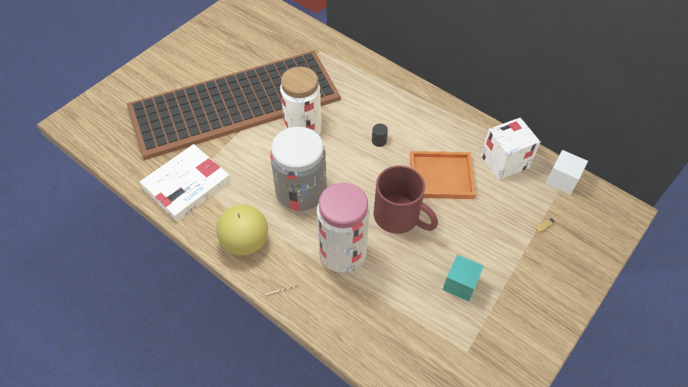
Now determine: the tray seen at (x=445, y=173) or the spot at (x=126, y=51), which is farther from the camera?
=> spot at (x=126, y=51)
How far is it from the tray seen at (x=445, y=173) over to the jar seen at (x=300, y=99)? [centimetres]
=> 26.8
Let me know the depth of the block seen at (x=566, y=172). [centimetres]
=> 96.1
Quick one: depth of the spot at (x=462, y=185)? [centimetres]
=> 99.4
Is the spot at (x=398, y=364) farther from the camera than the jar seen at (x=300, y=99), or is it the other way around?
=> jar seen at (x=300, y=99)
Relative to the camera, is the spot at (x=354, y=177) farther off than the spot at (x=251, y=43)? Answer yes or no.
=> No.
